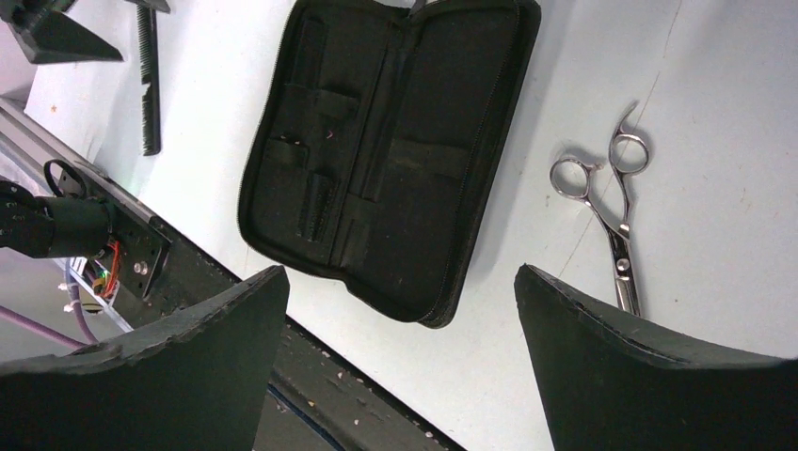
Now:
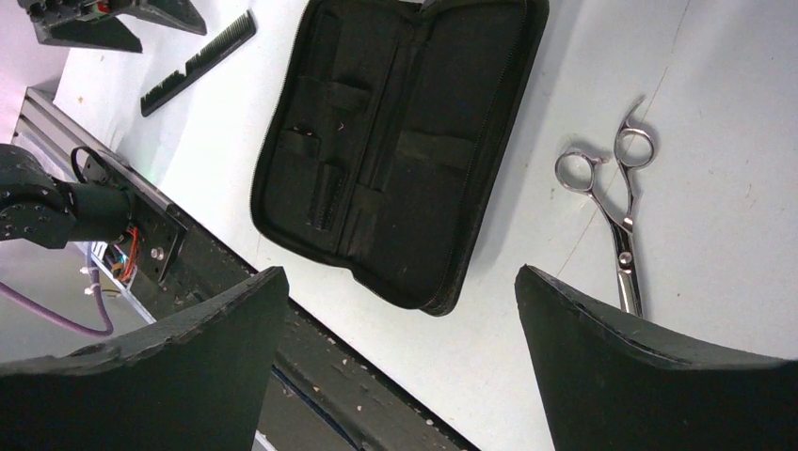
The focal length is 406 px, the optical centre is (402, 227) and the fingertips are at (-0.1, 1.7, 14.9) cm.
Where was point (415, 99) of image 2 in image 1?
[406, 106]
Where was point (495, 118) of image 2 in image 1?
[489, 126]
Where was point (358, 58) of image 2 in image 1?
[345, 65]
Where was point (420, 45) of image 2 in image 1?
[409, 51]
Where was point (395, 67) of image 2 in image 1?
[384, 73]
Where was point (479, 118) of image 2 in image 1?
[473, 126]
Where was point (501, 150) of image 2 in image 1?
[496, 157]
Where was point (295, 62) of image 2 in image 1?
[281, 69]
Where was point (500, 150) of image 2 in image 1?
[495, 158]
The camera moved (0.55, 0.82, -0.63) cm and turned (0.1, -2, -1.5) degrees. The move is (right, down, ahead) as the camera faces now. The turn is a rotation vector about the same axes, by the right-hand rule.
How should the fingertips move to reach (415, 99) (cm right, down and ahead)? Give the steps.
In image 1: (406, 106)
Lens distortion: small
Corrected for the turn = (406, 106) rotated by (-0.1, 2, 1.5) degrees = (423, 107)
Disparity in x = 423 - 415 = 8 px, too small to triangulate
Estimated depth ≈ 30.3 cm
Right of the camera = (x - centre x) × depth / focal length = (415 - 402) × 30.3 / 406 = 1.0 cm
Down from the camera = (y - centre y) × depth / focal length = (99 - 227) × 30.3 / 406 = -9.6 cm
From the fingertips = (right, down, depth) - fingertips = (1.0, -9.6, 30.3) - (-0.1, 1.7, 14.9) = (1.1, -11.3, 15.4) cm
If I closed now, would that point be between the fingertips? no
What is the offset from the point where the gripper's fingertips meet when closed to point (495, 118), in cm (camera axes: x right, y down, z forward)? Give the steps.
In image 1: (489, 126)
Lens distortion: small
Corrected for the turn = (489, 126) rotated by (-0.1, 2, 1.5) degrees = (507, 128)
Disparity in x = 507 - 495 = 12 px
Pixels from centre = 507 - 402 = 105 px
Depth = (focal length × move right - pixels from centre × move ahead) / disparity = (406 × 0.55 - 105 × (-0.63)) / 12 = (223.3 - (-66.15)) / 12 = 289.45 / 12 = 24.1 cm
Right of the camera = (x - centre x) × depth / focal length = (495 - 402) × 24.1 / 406 = 5.5 cm
Down from the camera = (y - centre y) × depth / focal length = (118 - 227) × 24.1 / 406 = -6.5 cm
From the fingertips = (right, down, depth) - fingertips = (5.5, -6.5, 24.1) - (-0.1, 1.7, 14.9) = (5.6, -8.2, 9.2) cm
If I closed now, would that point be between the fingertips? no
